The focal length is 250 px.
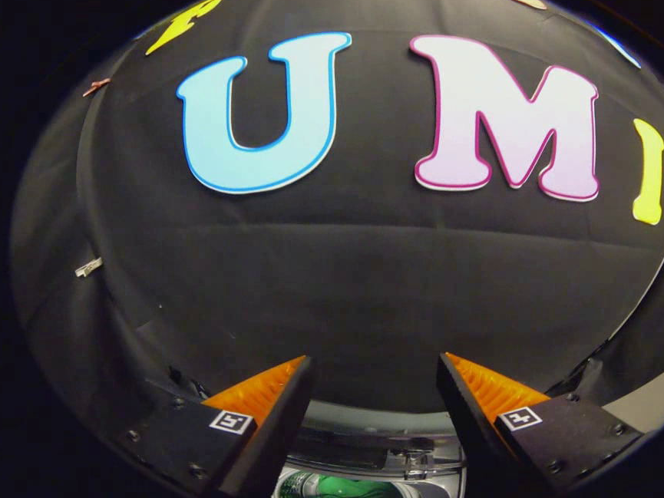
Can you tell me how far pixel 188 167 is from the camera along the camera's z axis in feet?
1.30

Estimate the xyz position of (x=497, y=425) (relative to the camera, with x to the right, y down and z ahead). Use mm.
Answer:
(55, 73, 52)

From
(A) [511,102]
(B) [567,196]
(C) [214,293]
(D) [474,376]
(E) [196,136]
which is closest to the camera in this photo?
(D) [474,376]

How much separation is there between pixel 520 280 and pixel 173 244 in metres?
0.71

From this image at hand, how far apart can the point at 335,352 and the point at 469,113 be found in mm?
592

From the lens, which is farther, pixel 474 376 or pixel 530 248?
pixel 530 248

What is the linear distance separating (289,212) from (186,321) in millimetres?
520

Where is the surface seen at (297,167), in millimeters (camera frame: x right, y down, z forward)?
(-56, -141, 363)

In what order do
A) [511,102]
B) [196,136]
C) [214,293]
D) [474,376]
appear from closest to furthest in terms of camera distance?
[474,376], [511,102], [196,136], [214,293]

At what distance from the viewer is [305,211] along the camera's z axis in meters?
0.39

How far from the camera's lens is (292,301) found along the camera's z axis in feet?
1.57

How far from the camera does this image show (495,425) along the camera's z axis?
0.05m

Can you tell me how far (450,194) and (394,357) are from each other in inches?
16.36

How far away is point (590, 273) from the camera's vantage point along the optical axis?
12.11 inches

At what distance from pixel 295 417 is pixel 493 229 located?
388 millimetres

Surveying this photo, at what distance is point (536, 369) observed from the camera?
0.46m

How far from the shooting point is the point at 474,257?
36.4 centimetres

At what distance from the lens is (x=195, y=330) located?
2.056 ft

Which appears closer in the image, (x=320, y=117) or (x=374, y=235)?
(x=320, y=117)

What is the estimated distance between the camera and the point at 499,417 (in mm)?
54

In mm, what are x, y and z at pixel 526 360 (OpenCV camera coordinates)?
(496, 335, 447)

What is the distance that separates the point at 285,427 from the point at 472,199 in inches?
14.93
